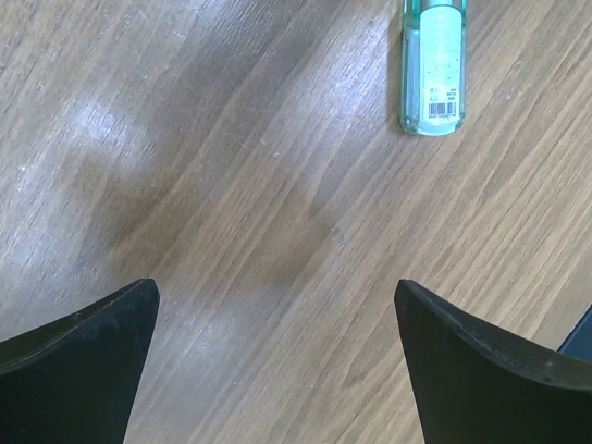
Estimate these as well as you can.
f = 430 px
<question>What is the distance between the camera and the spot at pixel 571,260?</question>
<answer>24 cm</answer>
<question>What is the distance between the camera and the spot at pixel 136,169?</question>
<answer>16 cm</answer>
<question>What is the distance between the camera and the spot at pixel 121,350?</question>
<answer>12 cm</answer>
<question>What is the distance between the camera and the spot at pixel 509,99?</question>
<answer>20 cm</answer>
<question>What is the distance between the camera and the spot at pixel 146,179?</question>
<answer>16 cm</answer>
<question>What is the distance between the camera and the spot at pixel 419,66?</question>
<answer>17 cm</answer>
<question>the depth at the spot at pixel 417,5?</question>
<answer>17 cm</answer>
